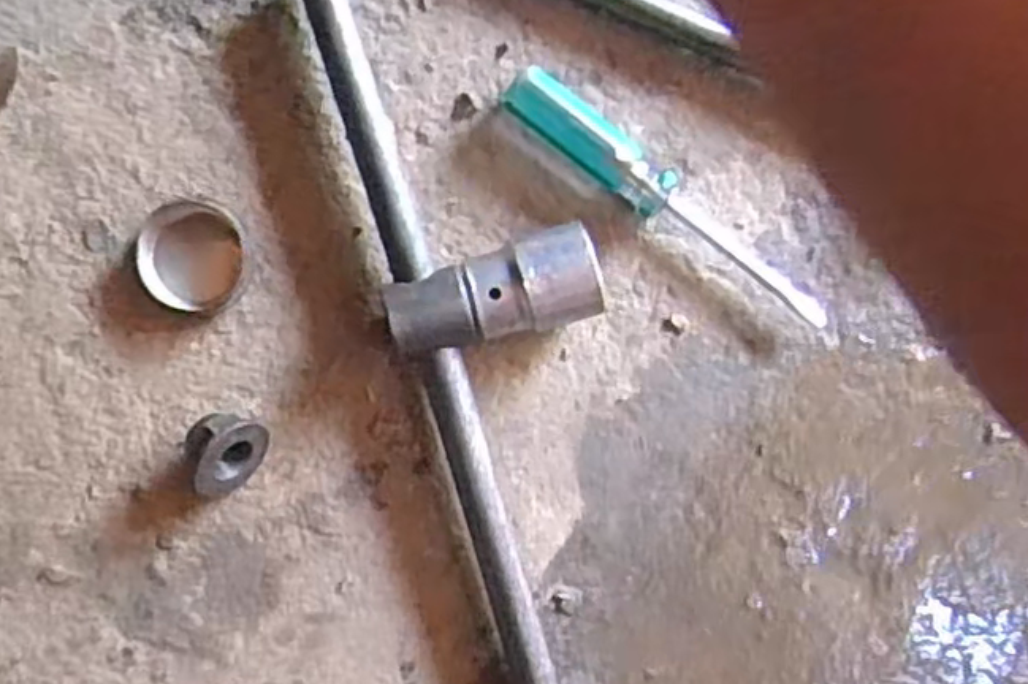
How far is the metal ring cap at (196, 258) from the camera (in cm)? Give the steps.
Edges: (189, 199), (189, 316)
True size across the view: about 5.5 cm
Size in pixels = 316 - 199 = 117 px
Focal length: about 990 px
Distance = focal length * true size / size in pixels = 990 * 5.5 / 117 = 46.5 cm
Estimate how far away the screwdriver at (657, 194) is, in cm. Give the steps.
Edges: (508, 84), (823, 331)
True size across the view: about 18.8 cm
Size in pixels = sqrt((823 - 508)^2 + (331 - 84)^2) = 400 px
Distance = focal length * true size / size in pixels = 990 * 18.8 / 400 = 46.5 cm
